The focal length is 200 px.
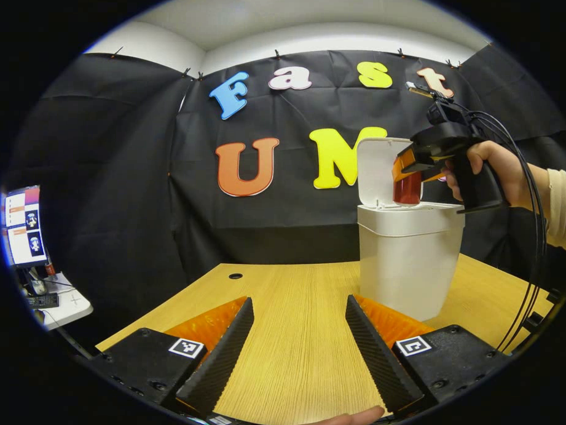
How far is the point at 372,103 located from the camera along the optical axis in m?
0.73

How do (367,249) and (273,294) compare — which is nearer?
(367,249)

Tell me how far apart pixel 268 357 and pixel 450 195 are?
93.4 centimetres

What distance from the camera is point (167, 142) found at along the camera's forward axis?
2.572 ft

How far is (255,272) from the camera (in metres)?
0.70

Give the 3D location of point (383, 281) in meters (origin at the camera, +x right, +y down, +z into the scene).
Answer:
(0.165, 0.130, 0.278)

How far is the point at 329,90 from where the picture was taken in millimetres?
752

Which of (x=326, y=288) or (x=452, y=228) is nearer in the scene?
(x=452, y=228)

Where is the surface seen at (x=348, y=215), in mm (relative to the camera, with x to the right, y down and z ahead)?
(248, 12, 720)

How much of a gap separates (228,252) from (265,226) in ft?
0.72

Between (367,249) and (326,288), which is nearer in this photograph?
(367,249)

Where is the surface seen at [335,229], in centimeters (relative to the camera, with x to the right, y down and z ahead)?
(19.8, 7.1, 72.3)

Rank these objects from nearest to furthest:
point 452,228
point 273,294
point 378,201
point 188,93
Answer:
point 452,228 < point 378,201 < point 273,294 < point 188,93

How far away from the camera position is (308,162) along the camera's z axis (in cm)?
77.1

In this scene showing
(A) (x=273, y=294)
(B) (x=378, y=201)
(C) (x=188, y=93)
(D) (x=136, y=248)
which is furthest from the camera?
(C) (x=188, y=93)

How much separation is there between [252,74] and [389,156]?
910mm

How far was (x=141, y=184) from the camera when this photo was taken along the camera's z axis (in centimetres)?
67.2

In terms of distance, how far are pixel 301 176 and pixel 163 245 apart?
69.5 centimetres

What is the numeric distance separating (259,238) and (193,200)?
0.35 metres

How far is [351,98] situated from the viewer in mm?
741

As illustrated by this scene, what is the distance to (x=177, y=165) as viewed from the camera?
2.667 ft

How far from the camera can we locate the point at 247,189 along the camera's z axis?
0.80m

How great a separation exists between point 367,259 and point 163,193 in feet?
2.82
